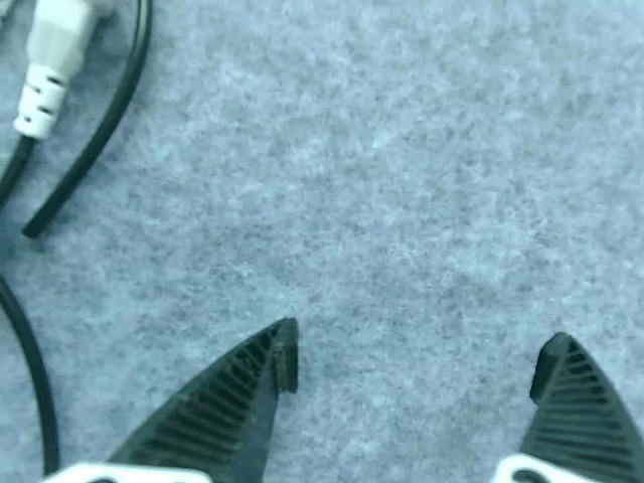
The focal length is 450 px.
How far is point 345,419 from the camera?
12.1 centimetres

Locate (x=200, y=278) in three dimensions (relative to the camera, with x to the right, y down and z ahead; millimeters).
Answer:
(-35, 9, 118)

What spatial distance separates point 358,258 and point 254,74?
0.056 meters

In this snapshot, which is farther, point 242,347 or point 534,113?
point 534,113

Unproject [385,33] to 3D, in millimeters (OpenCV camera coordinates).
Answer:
(14, -57, 124)

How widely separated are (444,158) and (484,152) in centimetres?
1.2

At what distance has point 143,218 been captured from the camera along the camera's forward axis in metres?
0.117

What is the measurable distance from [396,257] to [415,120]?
0.124 feet

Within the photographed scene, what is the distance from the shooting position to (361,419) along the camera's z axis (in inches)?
4.80

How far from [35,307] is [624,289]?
15.8cm

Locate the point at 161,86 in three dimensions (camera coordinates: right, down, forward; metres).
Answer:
(-0.045, -0.040, 0.117)

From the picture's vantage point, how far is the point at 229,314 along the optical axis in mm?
119

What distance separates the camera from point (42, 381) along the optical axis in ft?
0.357

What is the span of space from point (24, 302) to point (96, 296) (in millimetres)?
17

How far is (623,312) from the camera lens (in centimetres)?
13.0

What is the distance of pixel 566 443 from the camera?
3.00 inches

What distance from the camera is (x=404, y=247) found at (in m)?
0.124

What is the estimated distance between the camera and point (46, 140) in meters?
0.114

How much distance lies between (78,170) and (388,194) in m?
0.078

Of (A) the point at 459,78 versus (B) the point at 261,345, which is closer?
(B) the point at 261,345
